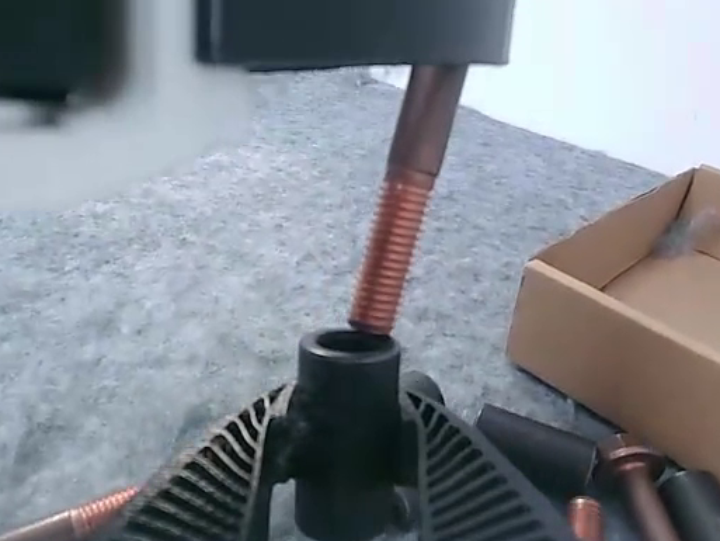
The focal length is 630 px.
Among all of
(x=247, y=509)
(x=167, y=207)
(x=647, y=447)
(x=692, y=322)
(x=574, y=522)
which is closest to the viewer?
(x=247, y=509)

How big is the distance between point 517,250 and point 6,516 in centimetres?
22.9

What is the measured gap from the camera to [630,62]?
0.400 meters

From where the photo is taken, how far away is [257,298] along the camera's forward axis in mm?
252

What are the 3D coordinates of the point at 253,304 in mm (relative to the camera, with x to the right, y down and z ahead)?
(-42, 13, 249)

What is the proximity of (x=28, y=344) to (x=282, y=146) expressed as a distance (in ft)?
0.686

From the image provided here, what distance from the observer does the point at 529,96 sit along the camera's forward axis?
45.1 cm

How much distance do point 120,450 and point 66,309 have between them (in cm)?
7.5

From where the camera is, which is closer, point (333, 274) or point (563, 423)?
point (563, 423)

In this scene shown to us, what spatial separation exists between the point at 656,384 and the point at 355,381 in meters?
0.120

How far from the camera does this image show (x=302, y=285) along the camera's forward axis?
26.3cm

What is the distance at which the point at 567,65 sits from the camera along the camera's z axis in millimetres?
426

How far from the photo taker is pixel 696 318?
10.39 inches

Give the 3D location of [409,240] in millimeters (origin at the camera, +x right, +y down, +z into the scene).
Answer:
(9, -5, 111)

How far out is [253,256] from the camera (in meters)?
0.278

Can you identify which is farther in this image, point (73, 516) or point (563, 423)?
point (563, 423)

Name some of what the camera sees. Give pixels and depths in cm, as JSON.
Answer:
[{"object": "bolt", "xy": [647, 499], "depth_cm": 17.3}, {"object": "black sleeve", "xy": [347, 443], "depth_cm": 11.0}, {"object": "box", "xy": [626, 353], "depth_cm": 18.9}]

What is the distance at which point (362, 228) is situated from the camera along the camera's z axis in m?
0.309
